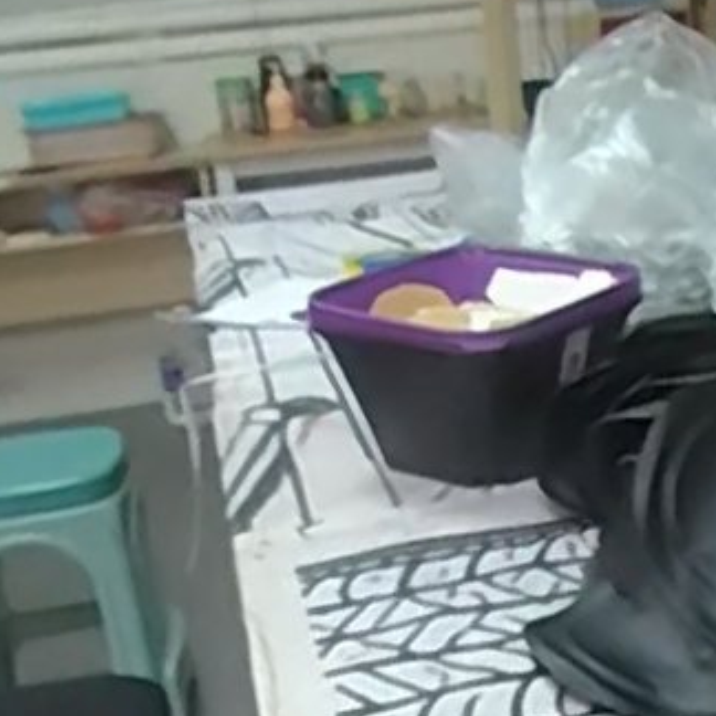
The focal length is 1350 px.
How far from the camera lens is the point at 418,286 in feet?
3.35

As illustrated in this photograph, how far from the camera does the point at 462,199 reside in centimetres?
139.8

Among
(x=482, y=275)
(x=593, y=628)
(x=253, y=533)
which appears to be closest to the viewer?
(x=593, y=628)

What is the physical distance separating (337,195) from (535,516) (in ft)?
5.51

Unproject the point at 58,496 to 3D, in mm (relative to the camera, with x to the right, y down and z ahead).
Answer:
(-454, 211, 2109)

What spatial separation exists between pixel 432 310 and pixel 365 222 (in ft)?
4.00

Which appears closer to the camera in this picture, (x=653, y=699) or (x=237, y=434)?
(x=653, y=699)

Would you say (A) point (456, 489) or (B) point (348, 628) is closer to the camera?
(B) point (348, 628)

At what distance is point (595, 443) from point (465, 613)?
0.373ft

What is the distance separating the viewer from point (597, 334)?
0.88m

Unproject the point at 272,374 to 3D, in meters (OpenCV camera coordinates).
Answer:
(-0.077, 0.015, 1.244)

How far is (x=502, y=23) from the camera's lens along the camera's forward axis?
2039 millimetres

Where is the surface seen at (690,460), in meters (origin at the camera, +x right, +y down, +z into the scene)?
(0.144, 0.045, 0.576)

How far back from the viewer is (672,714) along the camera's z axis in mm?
577

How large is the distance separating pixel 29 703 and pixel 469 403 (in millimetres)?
748

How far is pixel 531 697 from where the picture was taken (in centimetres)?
61.2

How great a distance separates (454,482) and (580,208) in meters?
0.49

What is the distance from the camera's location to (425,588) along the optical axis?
0.75m

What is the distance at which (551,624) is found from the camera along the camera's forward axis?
68.0cm

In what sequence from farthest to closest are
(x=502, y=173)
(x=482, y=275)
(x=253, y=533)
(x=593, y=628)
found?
(x=502, y=173)
(x=482, y=275)
(x=253, y=533)
(x=593, y=628)

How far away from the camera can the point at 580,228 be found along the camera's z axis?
4.341 ft

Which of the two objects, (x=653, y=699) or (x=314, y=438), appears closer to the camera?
(x=653, y=699)

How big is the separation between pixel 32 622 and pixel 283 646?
6.173 ft
